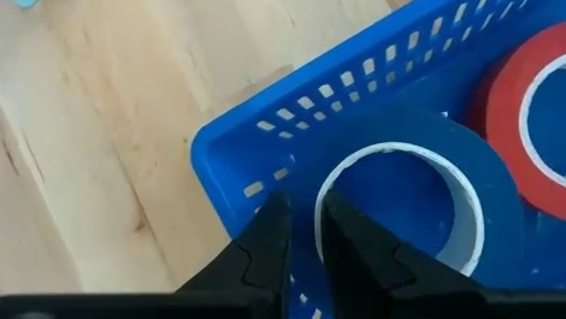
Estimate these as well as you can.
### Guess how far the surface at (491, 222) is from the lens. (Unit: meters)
It's about 0.107 meters away.

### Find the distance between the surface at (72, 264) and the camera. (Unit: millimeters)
It's roughly 185 millimeters from the lens.

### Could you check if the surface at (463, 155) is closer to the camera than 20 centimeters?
yes

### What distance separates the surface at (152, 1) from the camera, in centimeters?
Somewhere near 16.8 centimeters.

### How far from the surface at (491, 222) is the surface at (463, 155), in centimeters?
I'd say 1.9 centimeters.

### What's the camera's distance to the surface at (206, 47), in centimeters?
Roughly 16.5 centimeters from the viewpoint.

